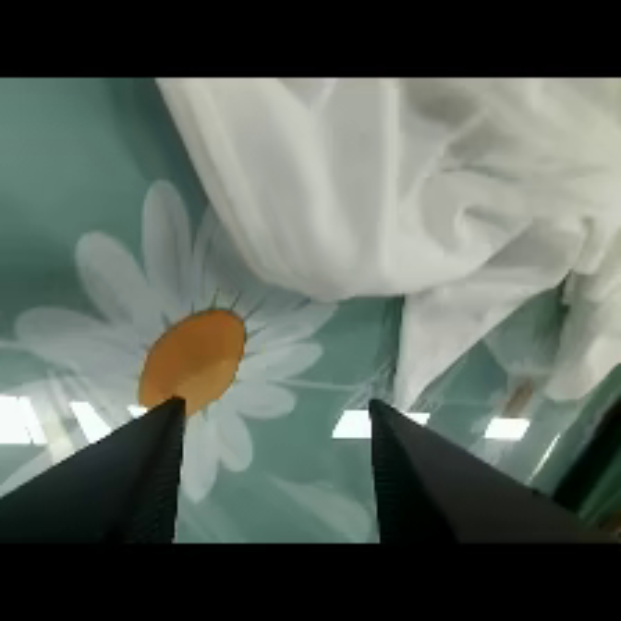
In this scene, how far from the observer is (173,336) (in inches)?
7.31

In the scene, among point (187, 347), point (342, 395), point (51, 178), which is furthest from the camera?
point (342, 395)

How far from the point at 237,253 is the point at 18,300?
63 mm

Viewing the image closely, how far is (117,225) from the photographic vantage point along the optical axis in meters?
0.156

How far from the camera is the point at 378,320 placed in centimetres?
26.2

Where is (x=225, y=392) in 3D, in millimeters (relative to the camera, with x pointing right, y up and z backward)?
(-20, -23, -215)

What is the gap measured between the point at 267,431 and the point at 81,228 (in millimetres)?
119

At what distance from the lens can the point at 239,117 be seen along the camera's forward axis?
166 millimetres

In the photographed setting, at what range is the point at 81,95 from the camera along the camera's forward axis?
0.135m

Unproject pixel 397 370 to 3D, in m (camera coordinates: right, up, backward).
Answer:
(0.048, -0.022, -0.295)

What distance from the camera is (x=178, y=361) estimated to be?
0.631ft

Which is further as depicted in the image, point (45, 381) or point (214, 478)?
point (214, 478)

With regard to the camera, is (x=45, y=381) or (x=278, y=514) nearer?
(x=45, y=381)

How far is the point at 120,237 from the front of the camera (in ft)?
0.517

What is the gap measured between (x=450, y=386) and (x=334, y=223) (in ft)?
0.559

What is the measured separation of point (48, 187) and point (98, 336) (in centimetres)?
4.3

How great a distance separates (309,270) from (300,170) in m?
0.035

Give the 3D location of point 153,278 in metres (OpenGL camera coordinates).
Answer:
(-0.035, 0.011, -0.171)

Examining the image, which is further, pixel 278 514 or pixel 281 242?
pixel 278 514

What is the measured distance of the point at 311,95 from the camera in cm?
17.8

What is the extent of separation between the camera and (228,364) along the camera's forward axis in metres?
0.209

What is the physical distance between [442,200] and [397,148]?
0.042 m

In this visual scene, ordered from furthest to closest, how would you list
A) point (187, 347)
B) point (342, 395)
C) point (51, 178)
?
point (342, 395), point (187, 347), point (51, 178)
